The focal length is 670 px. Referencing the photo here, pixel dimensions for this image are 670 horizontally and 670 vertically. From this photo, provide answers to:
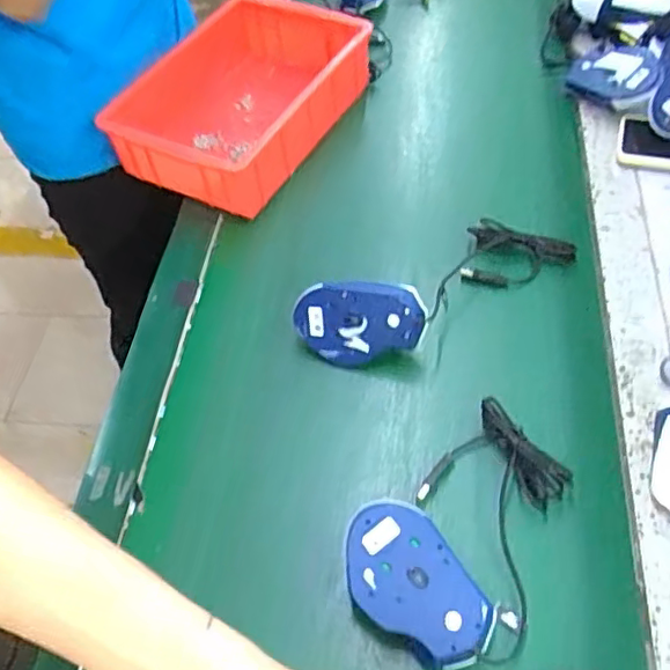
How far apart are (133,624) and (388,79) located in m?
0.766

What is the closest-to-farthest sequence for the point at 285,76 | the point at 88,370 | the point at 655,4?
the point at 655,4
the point at 285,76
the point at 88,370

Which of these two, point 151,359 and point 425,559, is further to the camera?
point 151,359

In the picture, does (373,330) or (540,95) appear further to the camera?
(540,95)

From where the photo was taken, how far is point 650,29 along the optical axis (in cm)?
79.8

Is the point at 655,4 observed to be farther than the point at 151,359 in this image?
Yes

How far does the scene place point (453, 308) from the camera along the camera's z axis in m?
0.640

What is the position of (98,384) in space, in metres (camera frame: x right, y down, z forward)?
(-0.571, 0.120, 1.637)

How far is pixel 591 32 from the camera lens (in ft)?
2.769

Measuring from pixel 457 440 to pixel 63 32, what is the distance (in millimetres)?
548

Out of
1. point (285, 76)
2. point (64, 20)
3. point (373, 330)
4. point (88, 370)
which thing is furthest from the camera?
point (88, 370)

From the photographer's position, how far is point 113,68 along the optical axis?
71.5 cm

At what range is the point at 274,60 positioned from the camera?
0.924m

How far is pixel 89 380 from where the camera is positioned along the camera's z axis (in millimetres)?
1642

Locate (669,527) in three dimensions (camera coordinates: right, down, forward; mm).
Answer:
(253, 145, 510)

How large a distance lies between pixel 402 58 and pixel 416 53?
19 mm

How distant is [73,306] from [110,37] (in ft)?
3.578

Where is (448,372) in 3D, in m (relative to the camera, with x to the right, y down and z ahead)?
(0.105, 0.034, 0.624)

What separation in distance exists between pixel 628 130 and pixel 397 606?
57.5cm

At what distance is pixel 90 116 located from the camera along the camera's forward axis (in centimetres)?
72.5

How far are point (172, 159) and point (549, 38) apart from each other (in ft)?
1.843

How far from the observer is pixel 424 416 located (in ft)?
1.955

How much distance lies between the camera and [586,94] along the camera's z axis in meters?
0.781
